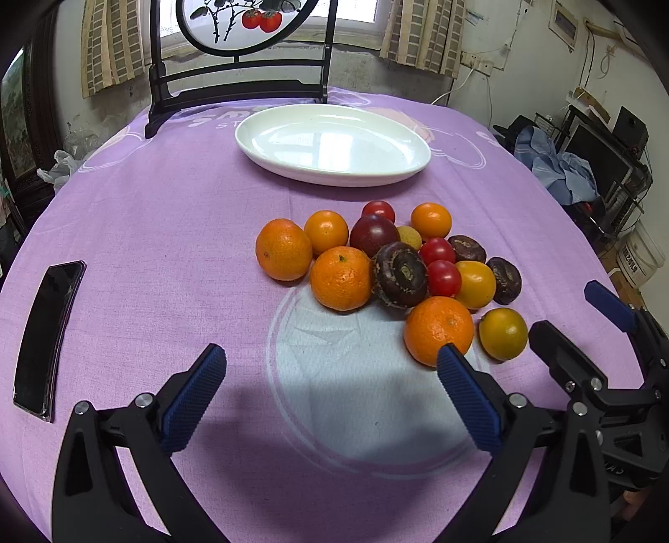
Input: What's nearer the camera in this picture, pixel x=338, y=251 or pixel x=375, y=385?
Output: Pixel x=375, y=385.
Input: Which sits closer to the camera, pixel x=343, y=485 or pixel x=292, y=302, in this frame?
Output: Pixel x=343, y=485.
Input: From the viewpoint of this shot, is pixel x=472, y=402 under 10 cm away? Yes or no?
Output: Yes.
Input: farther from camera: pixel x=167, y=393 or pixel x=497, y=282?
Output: Pixel x=497, y=282.
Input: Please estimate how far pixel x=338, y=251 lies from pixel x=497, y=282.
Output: 13.9 cm.
